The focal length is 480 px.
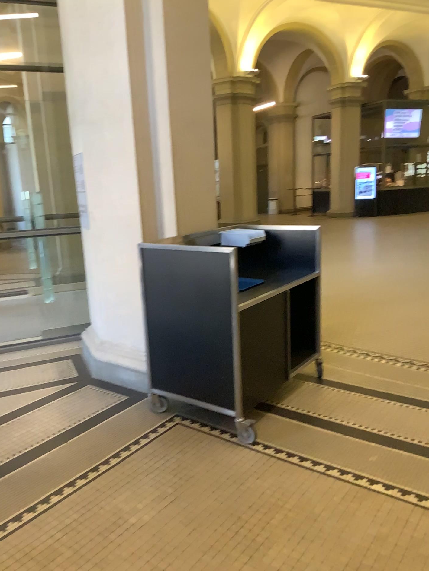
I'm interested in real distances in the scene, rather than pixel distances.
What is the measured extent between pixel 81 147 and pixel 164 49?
0.97 metres

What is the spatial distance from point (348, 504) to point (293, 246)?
2.00 m

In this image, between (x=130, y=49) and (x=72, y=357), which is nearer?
(x=130, y=49)

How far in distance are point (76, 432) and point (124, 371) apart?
30.5 inches

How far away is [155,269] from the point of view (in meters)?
3.03

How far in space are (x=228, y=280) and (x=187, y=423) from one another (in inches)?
41.4

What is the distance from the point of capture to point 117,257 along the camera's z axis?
3735 mm

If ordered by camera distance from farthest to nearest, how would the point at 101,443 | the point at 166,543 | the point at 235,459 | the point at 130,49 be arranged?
the point at 130,49
the point at 101,443
the point at 235,459
the point at 166,543

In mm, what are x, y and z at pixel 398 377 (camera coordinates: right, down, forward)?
(1411, 710, 3712)

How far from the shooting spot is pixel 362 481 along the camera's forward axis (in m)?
2.50

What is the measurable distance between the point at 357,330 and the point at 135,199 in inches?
103

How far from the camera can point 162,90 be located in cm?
340

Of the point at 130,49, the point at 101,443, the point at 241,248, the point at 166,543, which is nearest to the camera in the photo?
the point at 166,543

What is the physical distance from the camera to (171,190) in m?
3.55

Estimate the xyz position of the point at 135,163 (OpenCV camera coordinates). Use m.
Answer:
(-0.57, -0.89, 3.47)

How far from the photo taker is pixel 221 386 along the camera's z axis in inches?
116

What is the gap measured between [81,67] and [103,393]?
96.5 inches

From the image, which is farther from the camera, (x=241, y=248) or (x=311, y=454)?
(x=241, y=248)

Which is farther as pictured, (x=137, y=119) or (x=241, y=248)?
(x=241, y=248)

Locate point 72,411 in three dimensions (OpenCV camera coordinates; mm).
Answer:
(-1005, 891, 3405)

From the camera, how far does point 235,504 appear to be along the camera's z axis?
238 centimetres

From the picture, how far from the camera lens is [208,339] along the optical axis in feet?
9.65

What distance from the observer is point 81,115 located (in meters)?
3.66
